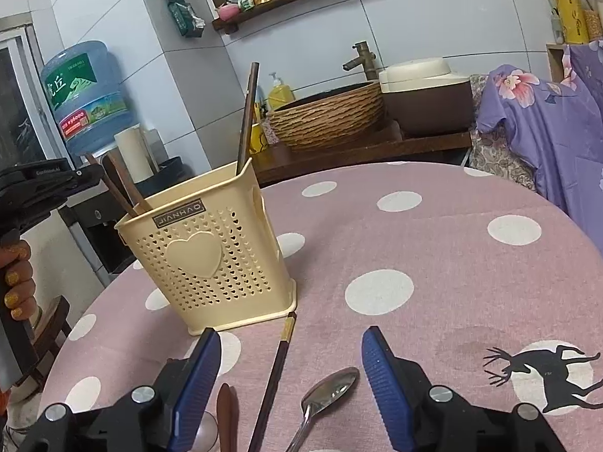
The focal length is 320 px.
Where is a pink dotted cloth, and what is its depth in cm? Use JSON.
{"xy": [476, 265], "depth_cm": 28.6}
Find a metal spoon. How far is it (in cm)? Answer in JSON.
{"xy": [334, 385], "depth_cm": 22.3}
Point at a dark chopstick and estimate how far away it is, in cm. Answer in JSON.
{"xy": [254, 447], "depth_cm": 20.0}
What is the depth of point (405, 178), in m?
0.52
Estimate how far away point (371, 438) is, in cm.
18.4
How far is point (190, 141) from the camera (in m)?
0.98
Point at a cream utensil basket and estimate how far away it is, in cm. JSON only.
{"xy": [206, 244], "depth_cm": 28.2}
